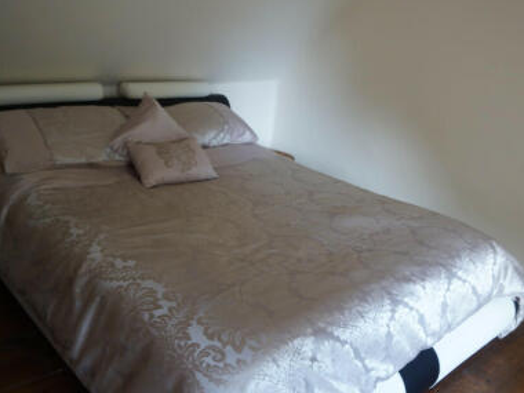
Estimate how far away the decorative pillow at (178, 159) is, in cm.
241.5
